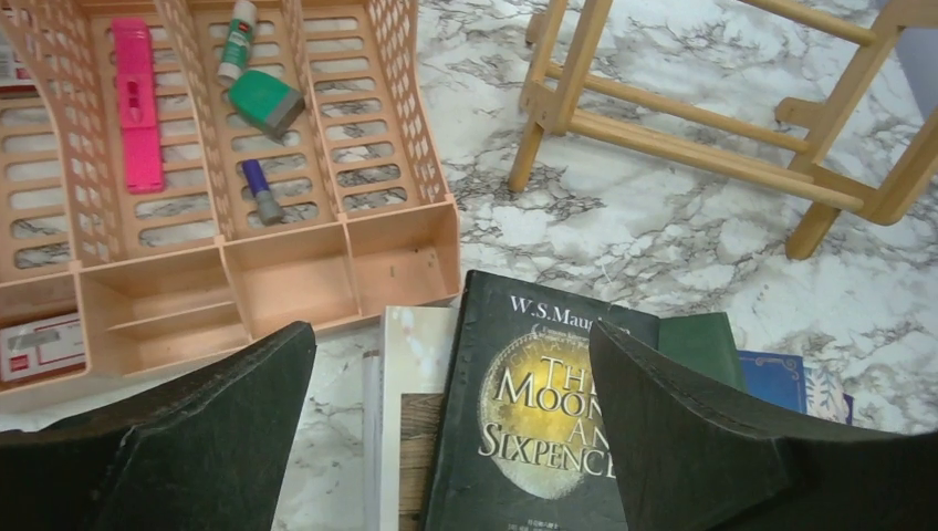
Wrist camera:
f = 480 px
How far do the fingertips need to slide left or right to match up with the blue book at (773, 371)?

Right: 269 mm

How far do the fingertips need to slide left or right to match up with the dark green book at (522, 475)?

Right: 39 mm

How far do the fingertips need to slide left or right to match up with the white book at (405, 371)?

Left: 38 mm

